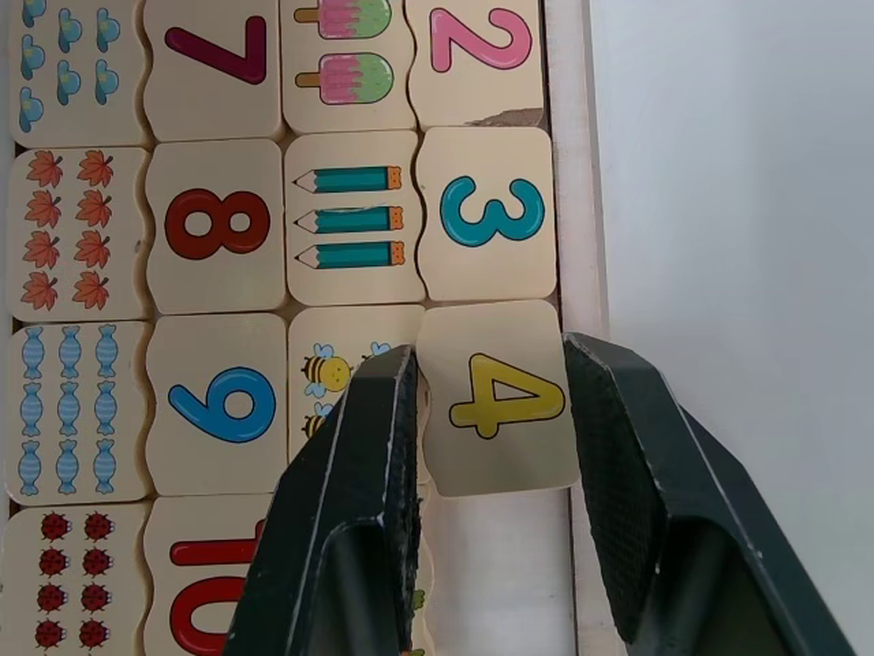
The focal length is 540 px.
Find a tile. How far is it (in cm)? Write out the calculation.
Position in the image: (484, 178)
Endpoints: (485, 129), (488, 300)
Span in the image = √((488 - 485)² + (300 - 129)²) = 171 px
Real span ≈ 3.5 cm
Distance from the camera = focal length · real span / span in the image = 540 · 3.5 / 171 = 11.1 cm
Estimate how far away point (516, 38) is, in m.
0.112
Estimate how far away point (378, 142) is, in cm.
11.0
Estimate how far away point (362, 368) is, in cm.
8.9
